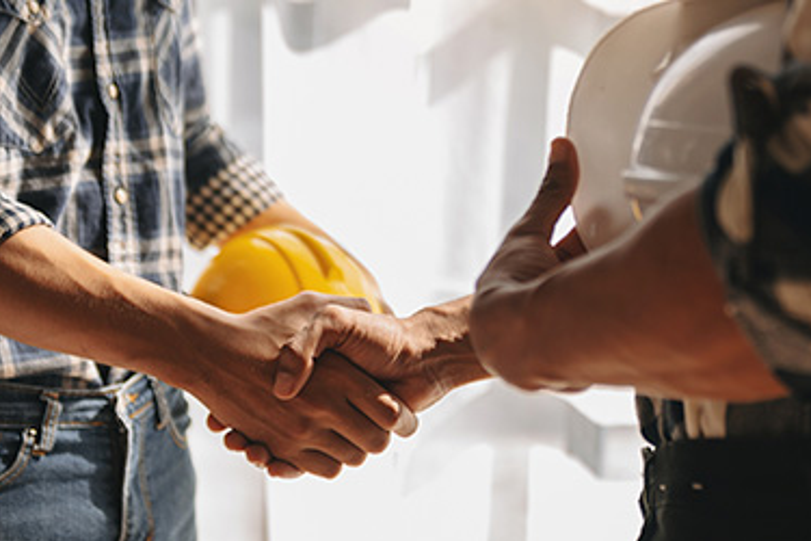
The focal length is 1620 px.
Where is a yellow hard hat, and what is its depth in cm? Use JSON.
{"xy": [280, 269], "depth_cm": 157.8}
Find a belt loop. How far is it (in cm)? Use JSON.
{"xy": [48, 423], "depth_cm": 145.8}
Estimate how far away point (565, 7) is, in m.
1.877
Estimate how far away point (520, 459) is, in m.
2.046
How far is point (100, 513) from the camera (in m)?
1.488
